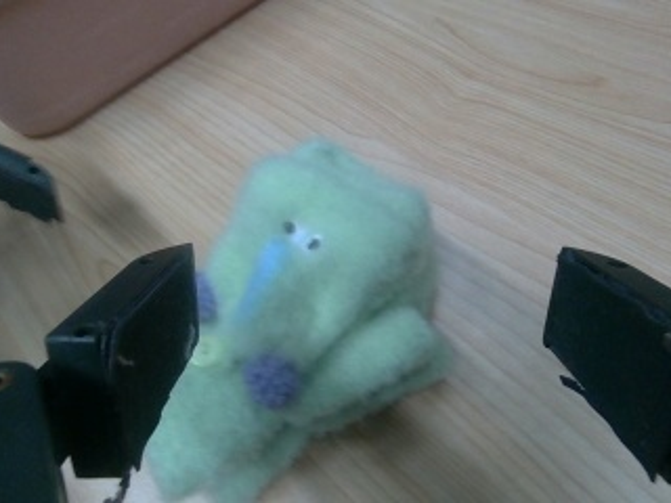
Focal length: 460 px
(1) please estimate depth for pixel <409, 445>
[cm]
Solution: Looks like 14.8 centimetres.
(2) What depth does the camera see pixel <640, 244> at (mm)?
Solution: Roughly 173 millimetres from the viewpoint.
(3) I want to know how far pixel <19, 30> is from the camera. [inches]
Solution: The depth is 8.4 inches.
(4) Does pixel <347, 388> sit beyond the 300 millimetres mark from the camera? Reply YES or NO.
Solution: NO.
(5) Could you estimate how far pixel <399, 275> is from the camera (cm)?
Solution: I'd estimate 14.0 centimetres.
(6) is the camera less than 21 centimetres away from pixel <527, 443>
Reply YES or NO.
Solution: YES.
